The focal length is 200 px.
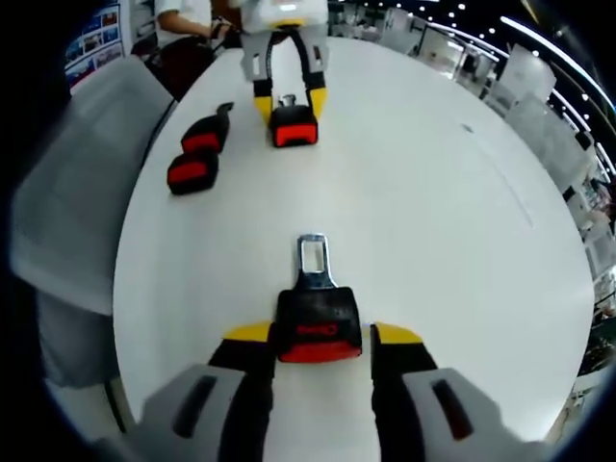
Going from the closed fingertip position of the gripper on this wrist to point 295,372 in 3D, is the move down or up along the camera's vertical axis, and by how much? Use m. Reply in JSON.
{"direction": "down", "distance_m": 0.031}

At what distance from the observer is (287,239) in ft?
0.530

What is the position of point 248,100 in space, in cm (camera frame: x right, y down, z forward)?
(-11.4, -23.5, 28.3)

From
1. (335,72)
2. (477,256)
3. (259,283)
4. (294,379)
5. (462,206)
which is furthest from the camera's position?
(335,72)

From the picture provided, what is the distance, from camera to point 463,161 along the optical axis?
9.49 inches

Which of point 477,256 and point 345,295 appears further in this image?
point 477,256

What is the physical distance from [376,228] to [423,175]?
10.7 centimetres

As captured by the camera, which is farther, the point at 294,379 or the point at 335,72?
the point at 335,72

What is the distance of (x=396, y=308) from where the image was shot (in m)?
0.139

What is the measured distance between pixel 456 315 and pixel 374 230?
108 millimetres

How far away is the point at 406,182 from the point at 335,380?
200 mm

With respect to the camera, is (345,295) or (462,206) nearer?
(345,295)

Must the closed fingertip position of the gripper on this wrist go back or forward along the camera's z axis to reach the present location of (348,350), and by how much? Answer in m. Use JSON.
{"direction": "back", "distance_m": 0.020}

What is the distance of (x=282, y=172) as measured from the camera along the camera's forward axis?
0.196 meters

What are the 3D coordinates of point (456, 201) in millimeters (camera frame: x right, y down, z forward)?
(168, -41, 196)

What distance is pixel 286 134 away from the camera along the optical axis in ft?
0.644

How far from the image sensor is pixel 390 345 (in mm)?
79

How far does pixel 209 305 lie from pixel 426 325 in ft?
0.553

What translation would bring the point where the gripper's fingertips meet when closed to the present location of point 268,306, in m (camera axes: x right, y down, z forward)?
(-0.037, -0.012, 0.010)

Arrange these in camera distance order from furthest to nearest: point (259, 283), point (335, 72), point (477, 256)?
point (335, 72), point (477, 256), point (259, 283)

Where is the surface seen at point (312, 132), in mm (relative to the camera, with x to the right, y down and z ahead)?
(-2, -112, 200)

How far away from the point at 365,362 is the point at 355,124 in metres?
0.278

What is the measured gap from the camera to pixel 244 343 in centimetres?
8.1

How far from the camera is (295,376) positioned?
11.3 cm

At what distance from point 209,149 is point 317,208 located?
134mm

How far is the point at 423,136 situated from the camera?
0.258 metres

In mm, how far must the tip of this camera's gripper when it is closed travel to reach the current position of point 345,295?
28
